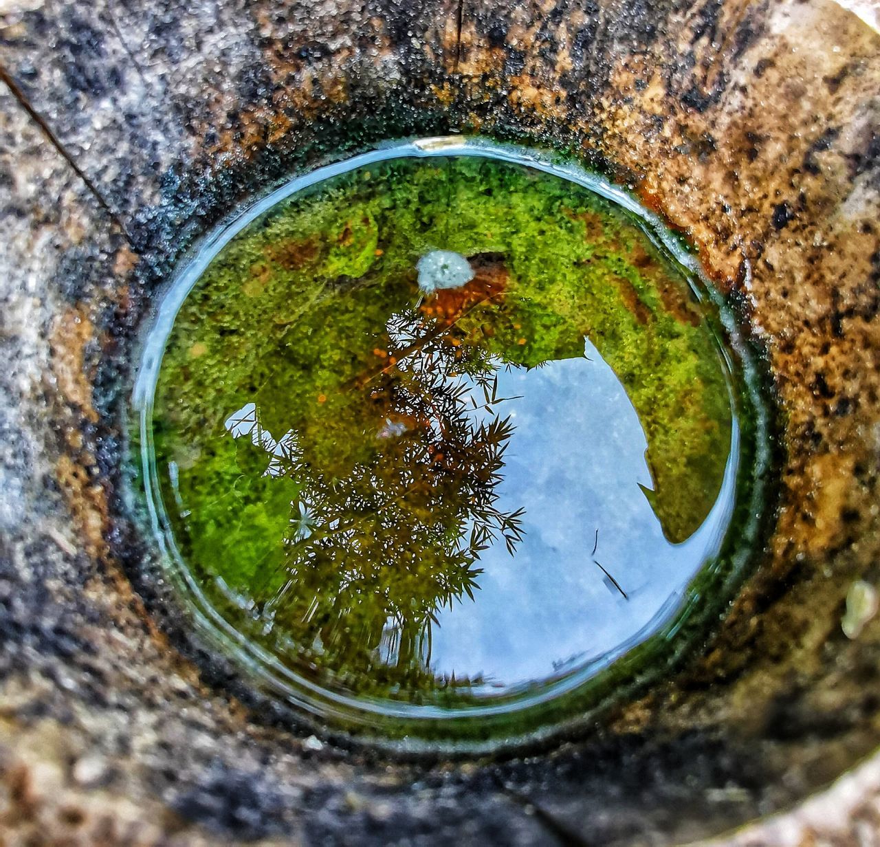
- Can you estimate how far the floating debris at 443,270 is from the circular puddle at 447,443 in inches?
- Approximately 1.0 inches.
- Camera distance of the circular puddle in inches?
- Approximately 5.1 inches.
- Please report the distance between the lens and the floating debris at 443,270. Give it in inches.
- Approximately 5.4 inches.
